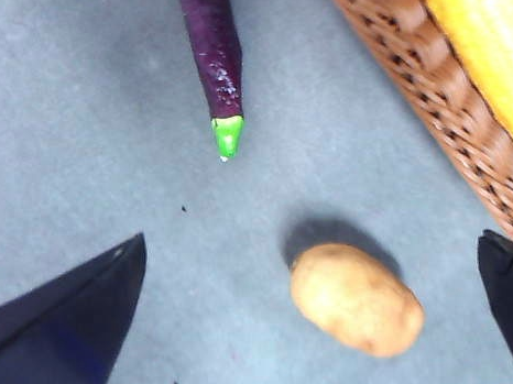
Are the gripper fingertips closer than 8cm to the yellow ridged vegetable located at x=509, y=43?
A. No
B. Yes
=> A. No
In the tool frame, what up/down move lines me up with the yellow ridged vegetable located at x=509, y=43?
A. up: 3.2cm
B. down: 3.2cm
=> A. up: 3.2cm
